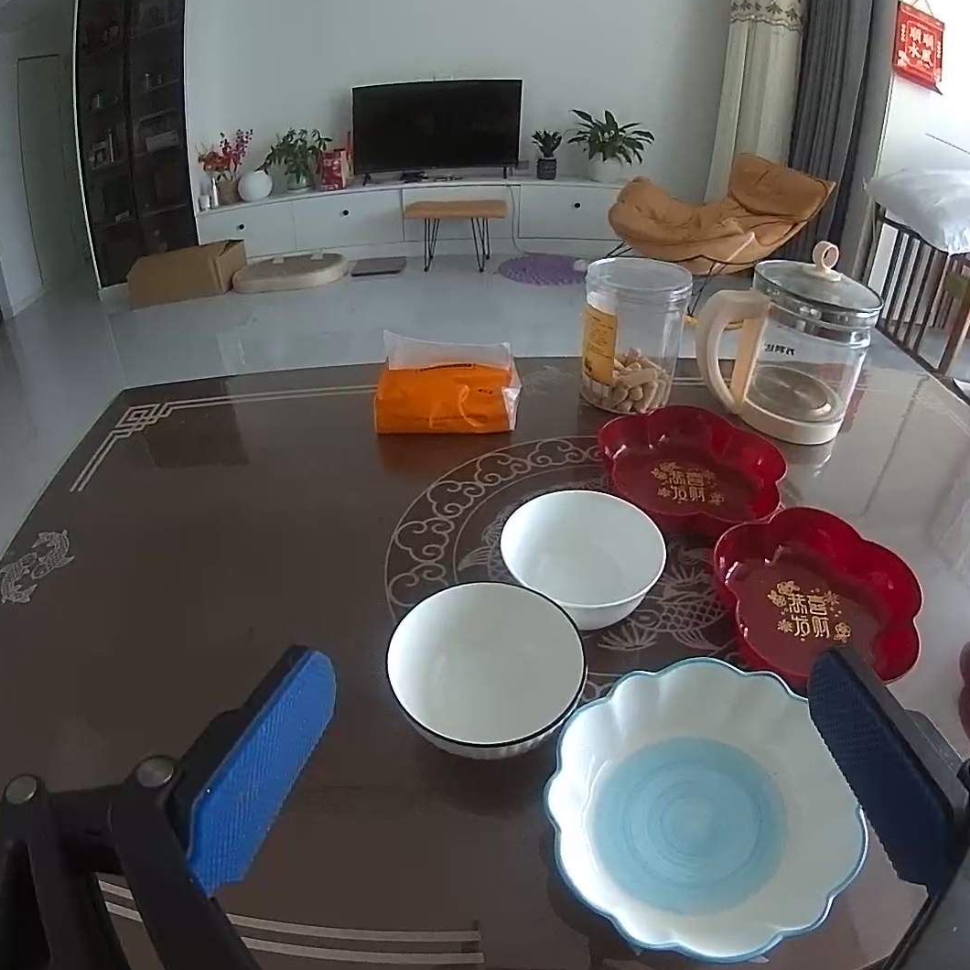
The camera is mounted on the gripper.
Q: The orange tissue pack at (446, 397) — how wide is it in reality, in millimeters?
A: 93 mm
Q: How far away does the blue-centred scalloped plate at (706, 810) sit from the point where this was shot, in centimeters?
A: 28.2 cm
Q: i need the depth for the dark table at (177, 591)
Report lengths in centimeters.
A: 37.9 cm
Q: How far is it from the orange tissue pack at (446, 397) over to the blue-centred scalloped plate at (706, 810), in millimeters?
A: 438 mm
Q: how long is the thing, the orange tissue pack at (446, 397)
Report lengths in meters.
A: 0.147 m
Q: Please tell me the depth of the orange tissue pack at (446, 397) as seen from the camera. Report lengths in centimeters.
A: 55.3 cm
